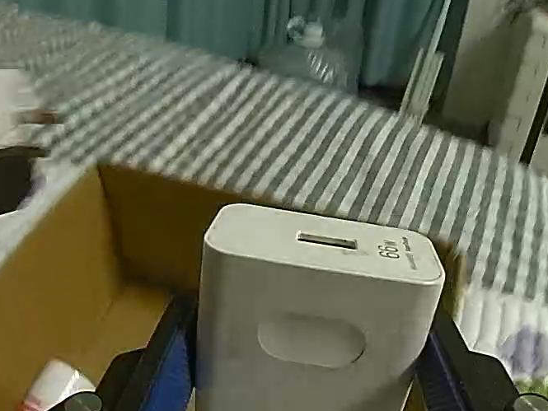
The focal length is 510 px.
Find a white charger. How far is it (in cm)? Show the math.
Pixel: (315, 312)
Edges: (198, 314), (421, 351)
Span in pixels = sqrt((421 - 198)^2 + (351 - 314)^2) = 226 px
Physical span: about 4.6 cm
Depth = focal length * physical span / span in pixels = 510 * 4.6 / 226 = 10.4 cm
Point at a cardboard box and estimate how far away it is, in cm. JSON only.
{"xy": [81, 293], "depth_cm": 30.2}
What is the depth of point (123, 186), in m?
0.294
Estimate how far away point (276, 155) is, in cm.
48.0
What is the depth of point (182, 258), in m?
0.320
